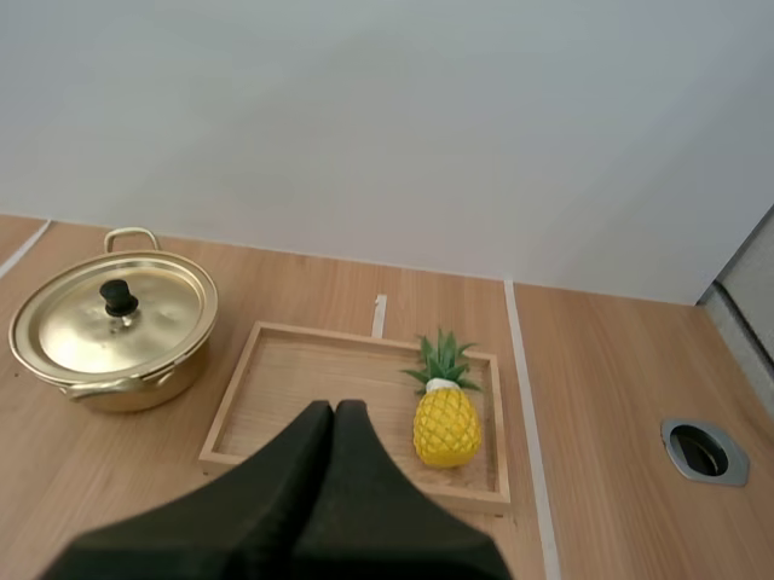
[INFO] the gold pot located at x=116, y=329 camera range: 408 millimetres.
[INFO] the gold pot located at x=116, y=329 breadth: 168 millimetres.
[INFO] the pineapple located at x=448, y=428 distance from viewpoint: 382 millimetres.
